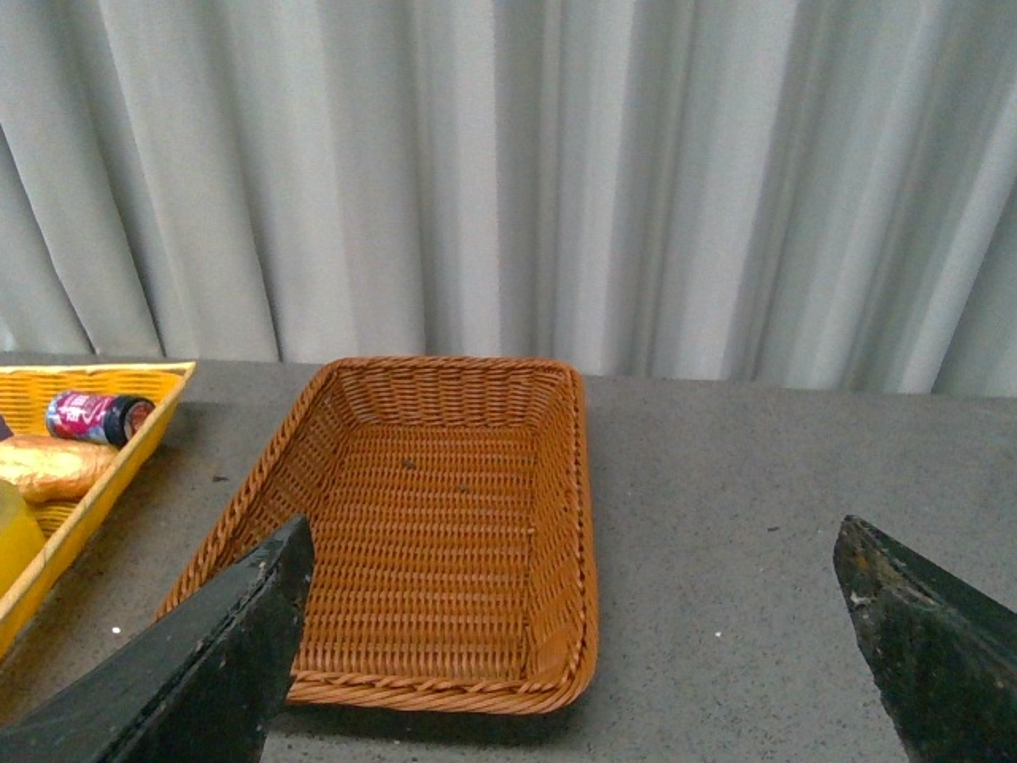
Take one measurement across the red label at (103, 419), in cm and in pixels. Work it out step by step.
Actual size ≈ 8.7 cm
Endpoints: (45, 416), (141, 422)
Apparent size = sqrt((141 - 45)^2 + (422 - 416)^2) = 96 px
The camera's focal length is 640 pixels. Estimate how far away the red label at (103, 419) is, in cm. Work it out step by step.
Distance from the camera = focal length * actual size / apparent size = 640 * 8.7 / 96 = 58.0 cm
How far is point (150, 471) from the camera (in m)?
0.572
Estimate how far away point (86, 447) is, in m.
0.529
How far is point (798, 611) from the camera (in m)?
0.433
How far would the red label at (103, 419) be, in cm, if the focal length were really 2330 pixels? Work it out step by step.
Distance from the camera = focal length * actual size / apparent size = 2330 * 8.7 / 96 = 211.2 cm
